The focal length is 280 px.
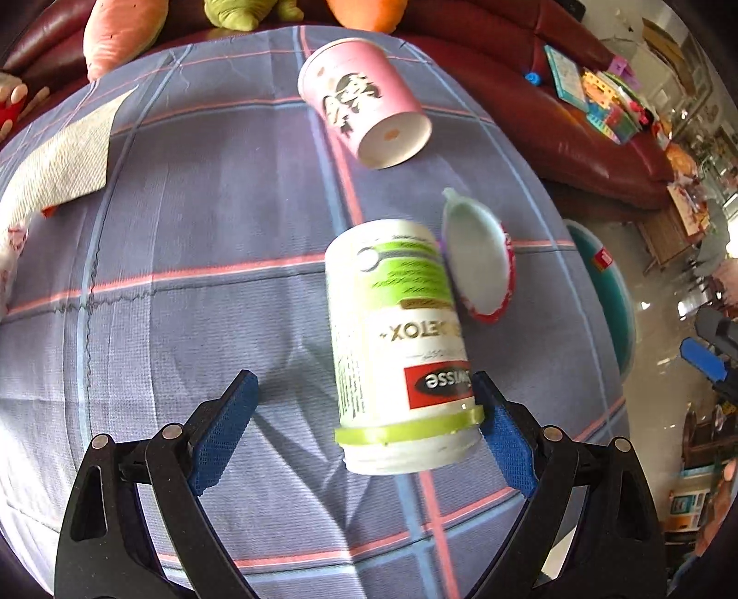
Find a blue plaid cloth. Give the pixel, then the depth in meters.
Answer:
(185,258), 0.128 meters

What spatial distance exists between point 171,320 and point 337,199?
0.371ft

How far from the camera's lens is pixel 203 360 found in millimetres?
114

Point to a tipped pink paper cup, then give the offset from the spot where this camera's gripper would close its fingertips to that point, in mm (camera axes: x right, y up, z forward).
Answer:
[365,101], offset (3, 147, 1)

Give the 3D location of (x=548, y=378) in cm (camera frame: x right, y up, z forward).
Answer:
(11.8, -4.9, 14.5)

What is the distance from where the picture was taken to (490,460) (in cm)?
12.1

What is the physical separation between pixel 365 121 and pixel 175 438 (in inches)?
6.57

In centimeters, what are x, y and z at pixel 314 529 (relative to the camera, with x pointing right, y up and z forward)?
(-2.1, -10.3, 9.5)

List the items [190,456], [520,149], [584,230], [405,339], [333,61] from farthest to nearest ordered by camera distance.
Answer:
[520,149] → [584,230] → [333,61] → [405,339] → [190,456]

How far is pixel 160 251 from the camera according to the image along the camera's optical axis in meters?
0.126

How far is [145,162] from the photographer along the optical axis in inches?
5.69

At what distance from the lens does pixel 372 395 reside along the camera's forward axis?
0.087 meters

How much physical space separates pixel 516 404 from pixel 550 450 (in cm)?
2.5

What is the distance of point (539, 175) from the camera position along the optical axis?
55.6cm

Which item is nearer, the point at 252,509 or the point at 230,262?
the point at 252,509

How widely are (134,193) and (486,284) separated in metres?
0.225

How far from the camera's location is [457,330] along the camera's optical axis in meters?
0.098

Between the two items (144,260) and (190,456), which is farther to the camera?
(144,260)

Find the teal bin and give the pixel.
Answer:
[609,294]

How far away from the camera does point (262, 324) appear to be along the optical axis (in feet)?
0.413

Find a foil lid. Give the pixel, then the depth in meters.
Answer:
(480, 262), 0.142 meters
